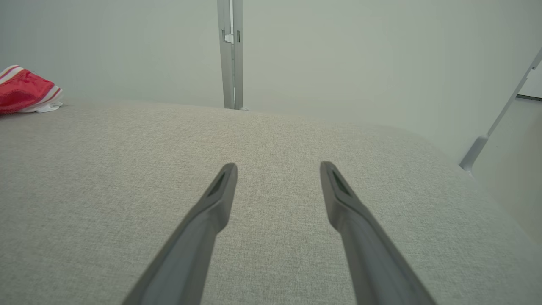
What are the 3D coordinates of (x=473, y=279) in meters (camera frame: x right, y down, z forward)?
(0.196, 0.124, 0.190)

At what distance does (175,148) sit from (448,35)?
2.771ft

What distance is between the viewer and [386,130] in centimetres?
45.1

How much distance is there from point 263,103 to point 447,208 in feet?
2.137

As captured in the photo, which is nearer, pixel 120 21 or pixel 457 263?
pixel 457 263

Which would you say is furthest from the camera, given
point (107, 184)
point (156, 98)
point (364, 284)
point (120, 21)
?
point (156, 98)

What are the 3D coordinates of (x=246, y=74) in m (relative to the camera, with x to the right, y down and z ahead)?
(-0.085, -0.275, 0.752)

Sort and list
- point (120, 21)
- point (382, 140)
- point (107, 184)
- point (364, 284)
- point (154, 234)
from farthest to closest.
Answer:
1. point (120, 21)
2. point (382, 140)
3. point (107, 184)
4. point (154, 234)
5. point (364, 284)

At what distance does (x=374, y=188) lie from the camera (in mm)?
278

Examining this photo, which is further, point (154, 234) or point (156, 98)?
point (156, 98)

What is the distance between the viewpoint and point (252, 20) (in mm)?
659

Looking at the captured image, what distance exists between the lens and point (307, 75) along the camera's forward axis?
732 mm

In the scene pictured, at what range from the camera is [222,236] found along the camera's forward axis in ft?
0.672

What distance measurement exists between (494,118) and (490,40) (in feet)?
1.003

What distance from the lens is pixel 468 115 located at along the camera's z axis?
0.755 meters

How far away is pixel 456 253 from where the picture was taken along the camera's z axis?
21.1cm

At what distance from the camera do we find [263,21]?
0.659 m

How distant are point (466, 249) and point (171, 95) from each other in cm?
89.5

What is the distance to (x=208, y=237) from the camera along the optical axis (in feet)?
0.235

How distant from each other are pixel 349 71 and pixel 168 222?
716 mm

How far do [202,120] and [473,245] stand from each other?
43.2cm

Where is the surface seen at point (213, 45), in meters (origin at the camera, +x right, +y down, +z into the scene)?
(-0.191, -0.357, 0.698)

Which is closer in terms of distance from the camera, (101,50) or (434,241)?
(434,241)
